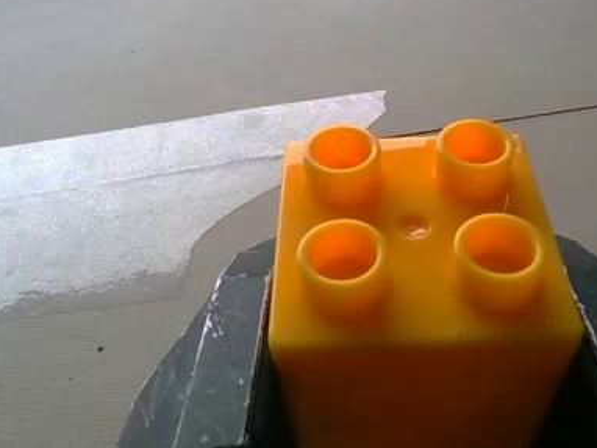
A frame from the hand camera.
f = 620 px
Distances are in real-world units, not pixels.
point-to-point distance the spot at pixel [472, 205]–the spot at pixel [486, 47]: 10 cm
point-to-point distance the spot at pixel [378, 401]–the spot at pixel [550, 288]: 2 cm
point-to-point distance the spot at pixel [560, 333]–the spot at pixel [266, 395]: 3 cm
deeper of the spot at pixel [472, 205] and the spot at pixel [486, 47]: The spot at pixel [486, 47]
